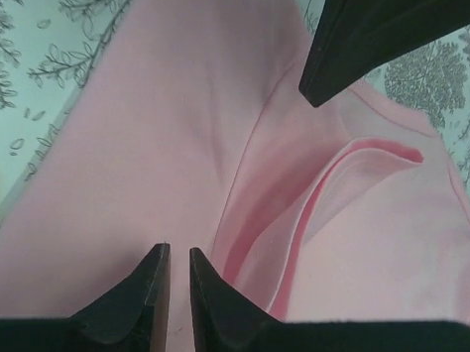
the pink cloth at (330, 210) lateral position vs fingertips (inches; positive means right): 3.3
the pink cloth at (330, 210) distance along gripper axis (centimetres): 5.5
